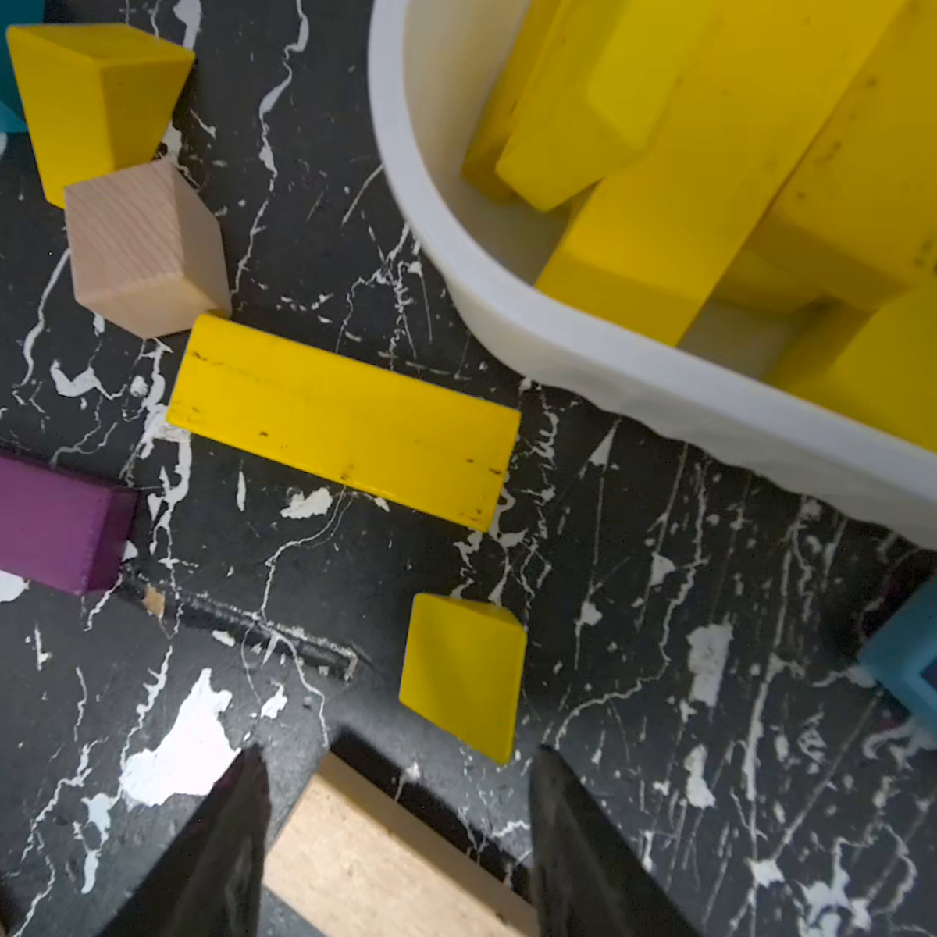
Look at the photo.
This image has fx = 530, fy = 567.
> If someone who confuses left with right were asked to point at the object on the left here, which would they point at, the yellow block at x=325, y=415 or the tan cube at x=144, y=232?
the yellow block
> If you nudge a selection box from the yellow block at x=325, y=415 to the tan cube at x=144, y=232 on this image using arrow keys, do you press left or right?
left
